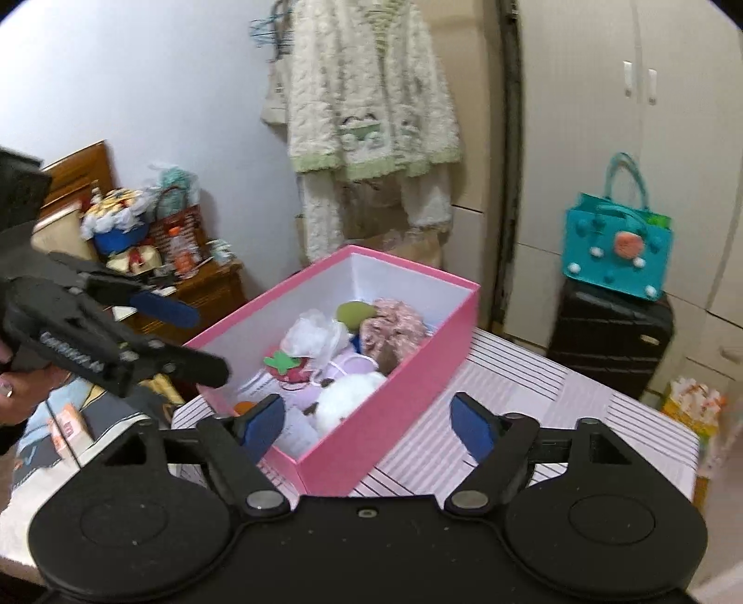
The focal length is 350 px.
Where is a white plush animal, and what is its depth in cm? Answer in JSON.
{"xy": [347, 393], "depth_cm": 31.5}
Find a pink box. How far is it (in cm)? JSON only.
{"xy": [357, 273], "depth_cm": 51.5}
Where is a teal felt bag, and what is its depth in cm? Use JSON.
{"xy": [617, 246], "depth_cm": 65.3}
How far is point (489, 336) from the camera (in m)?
0.48
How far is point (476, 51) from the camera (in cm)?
83.7
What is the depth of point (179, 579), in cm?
3.4
